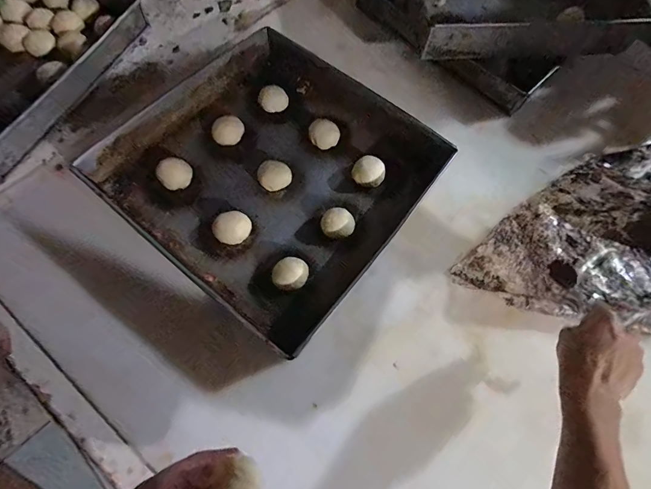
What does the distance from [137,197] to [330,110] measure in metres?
0.352

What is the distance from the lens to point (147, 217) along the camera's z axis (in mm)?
548

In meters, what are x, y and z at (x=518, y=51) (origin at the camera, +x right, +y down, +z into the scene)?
(0.368, -0.368, 0.658)

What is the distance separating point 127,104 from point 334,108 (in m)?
0.377

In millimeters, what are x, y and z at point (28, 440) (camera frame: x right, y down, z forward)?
(-968, 641, 1245)

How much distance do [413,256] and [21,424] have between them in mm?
1456

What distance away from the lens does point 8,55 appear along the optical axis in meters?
0.669

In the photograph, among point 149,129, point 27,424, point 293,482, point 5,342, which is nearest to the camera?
point 293,482

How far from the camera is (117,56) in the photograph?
0.661 metres

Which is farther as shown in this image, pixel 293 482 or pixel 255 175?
pixel 255 175

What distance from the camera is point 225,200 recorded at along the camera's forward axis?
0.568 m

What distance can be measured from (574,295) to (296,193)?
45.1 centimetres

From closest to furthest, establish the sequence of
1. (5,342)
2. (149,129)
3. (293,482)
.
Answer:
(293,482) → (5,342) → (149,129)

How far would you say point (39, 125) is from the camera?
1.920ft

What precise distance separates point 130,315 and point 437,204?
0.510 metres

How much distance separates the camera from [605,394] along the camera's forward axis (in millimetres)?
332

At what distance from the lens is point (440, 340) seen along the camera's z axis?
0.497 metres

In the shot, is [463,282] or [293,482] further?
[463,282]

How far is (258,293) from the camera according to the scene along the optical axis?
528 millimetres

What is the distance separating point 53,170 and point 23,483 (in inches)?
48.24

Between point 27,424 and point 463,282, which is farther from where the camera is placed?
point 27,424

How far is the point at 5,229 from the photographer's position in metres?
0.582

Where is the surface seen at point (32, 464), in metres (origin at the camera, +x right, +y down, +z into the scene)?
(-0.957, 0.721, 1.247)
